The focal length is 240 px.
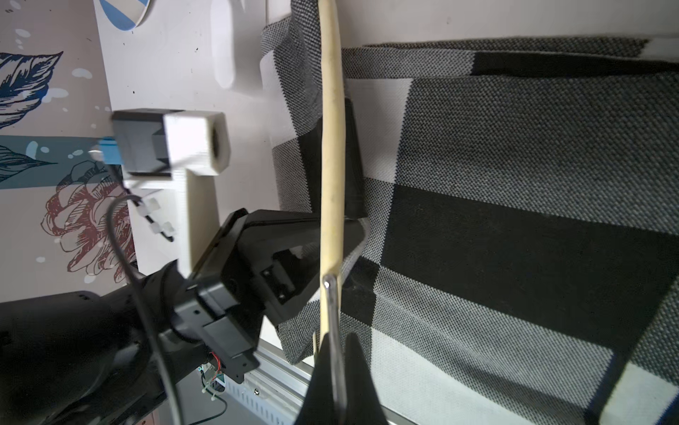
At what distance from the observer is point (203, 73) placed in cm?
30.9

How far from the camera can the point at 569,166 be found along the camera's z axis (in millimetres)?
146

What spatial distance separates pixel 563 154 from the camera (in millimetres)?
146

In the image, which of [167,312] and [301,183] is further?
[301,183]

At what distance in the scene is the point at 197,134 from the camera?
0.404ft

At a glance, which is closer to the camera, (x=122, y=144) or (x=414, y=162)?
(x=122, y=144)

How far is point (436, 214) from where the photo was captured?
189mm

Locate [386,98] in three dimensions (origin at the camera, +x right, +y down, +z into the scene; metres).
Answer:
(0.038, -0.084, 0.194)

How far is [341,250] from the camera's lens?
12.1cm

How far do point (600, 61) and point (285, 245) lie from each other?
0.21m

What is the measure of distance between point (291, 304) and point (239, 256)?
0.05m

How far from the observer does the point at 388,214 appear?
0.21 meters

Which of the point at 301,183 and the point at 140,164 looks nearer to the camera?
the point at 140,164

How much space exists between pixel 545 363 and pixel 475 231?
0.10 meters

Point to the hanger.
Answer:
[333,146]

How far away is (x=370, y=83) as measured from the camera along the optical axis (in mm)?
198

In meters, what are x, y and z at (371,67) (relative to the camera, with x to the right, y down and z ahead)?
(0.025, -0.109, 0.196)

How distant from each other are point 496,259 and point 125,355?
0.847 ft
